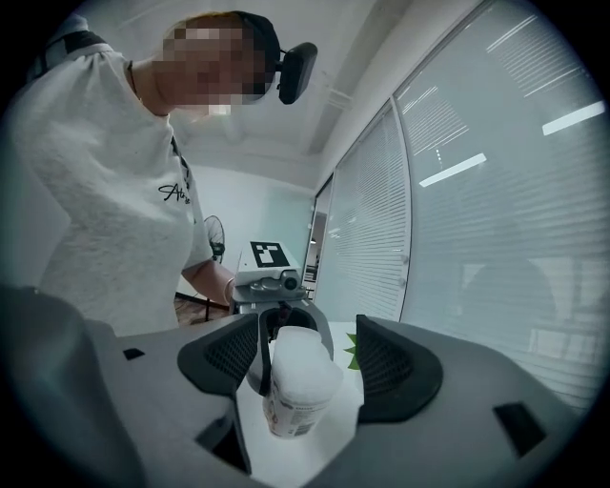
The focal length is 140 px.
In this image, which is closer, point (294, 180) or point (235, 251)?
point (235, 251)

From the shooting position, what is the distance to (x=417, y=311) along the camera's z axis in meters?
0.418

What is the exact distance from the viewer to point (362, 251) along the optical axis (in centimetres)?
84.5

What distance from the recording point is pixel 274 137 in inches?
93.51

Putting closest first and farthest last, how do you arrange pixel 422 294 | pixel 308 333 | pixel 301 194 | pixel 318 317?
pixel 308 333, pixel 318 317, pixel 422 294, pixel 301 194

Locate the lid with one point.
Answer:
(302, 354)

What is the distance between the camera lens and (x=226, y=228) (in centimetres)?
211.1

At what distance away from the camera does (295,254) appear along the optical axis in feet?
7.498

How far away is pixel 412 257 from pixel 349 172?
1060 millimetres

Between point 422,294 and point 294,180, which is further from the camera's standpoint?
point 294,180

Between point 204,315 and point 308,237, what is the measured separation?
209.5 centimetres

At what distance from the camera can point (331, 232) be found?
1.417 m

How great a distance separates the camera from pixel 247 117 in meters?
1.921

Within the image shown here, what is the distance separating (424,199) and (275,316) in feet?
2.133

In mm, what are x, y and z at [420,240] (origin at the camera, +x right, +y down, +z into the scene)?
(434, -16, 472)

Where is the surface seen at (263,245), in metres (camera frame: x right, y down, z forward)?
(-0.071, 0.001, 0.225)

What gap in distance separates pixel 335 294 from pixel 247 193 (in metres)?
2.094

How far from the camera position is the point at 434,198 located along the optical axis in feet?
1.399
